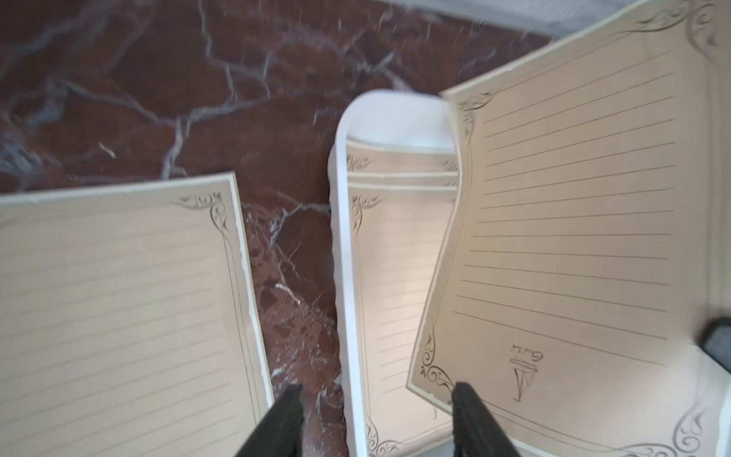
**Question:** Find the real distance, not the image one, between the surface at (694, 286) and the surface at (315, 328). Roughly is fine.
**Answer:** 0.26 metres

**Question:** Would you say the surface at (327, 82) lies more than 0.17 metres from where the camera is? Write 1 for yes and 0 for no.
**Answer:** 1

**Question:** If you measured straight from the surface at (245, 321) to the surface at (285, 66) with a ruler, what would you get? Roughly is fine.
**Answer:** 0.22 metres

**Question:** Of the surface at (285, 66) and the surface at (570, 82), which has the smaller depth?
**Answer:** The surface at (570, 82)

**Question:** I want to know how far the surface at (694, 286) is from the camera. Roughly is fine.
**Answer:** 0.14 metres

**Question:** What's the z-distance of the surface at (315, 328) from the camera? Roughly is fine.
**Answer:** 0.29 metres

